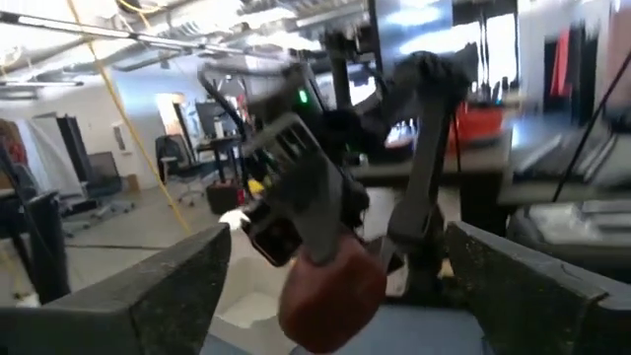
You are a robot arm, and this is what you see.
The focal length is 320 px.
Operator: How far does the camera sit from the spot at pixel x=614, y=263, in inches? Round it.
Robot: About 11 inches.
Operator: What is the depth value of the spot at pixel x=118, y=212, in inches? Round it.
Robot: It's 197 inches away.
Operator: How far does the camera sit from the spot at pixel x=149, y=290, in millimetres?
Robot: 60 millimetres, roughly.
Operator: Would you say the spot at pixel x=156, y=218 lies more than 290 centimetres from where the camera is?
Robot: yes
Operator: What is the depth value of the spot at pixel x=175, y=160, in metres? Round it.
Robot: It's about 4.71 metres away.
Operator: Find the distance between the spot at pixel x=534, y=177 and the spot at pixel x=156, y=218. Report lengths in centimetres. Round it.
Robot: Around 455 centimetres.
